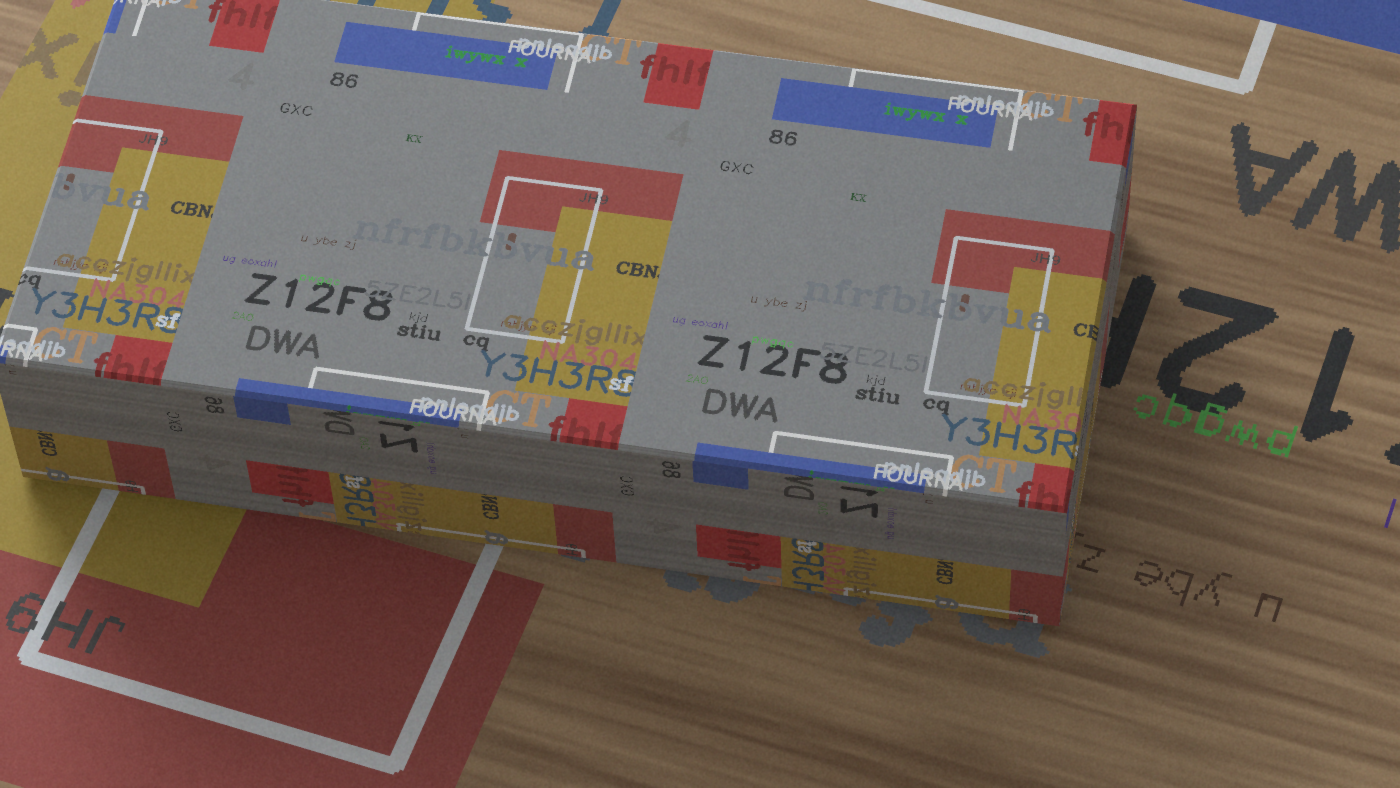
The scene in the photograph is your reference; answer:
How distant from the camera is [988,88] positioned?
0.773 metres

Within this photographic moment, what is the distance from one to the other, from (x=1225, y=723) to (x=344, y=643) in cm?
14.6

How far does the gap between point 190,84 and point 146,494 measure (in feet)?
0.232

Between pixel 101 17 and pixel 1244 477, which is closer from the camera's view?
pixel 1244 477

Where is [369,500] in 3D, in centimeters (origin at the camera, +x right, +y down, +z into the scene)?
(-5.5, 1.8, 76.0)

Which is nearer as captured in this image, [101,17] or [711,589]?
[711,589]

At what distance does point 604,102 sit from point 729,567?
0.273ft

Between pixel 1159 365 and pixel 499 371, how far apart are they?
0.119 m

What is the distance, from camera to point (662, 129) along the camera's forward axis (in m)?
0.770

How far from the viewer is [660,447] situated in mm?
733

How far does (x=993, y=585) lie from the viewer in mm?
746

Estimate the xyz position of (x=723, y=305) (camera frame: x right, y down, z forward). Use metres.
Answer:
(0.004, -0.015, 0.749)

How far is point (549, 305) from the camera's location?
750 millimetres

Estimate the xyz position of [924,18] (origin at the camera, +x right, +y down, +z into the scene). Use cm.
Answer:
(4.1, -6.8, 82.8)

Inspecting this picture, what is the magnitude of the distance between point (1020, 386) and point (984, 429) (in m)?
0.010

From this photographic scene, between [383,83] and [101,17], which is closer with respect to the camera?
[383,83]

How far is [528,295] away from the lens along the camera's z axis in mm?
751

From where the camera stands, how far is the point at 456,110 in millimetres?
774

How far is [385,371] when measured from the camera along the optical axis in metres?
0.743

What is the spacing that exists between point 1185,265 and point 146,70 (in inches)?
7.22

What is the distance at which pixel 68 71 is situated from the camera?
0.827m
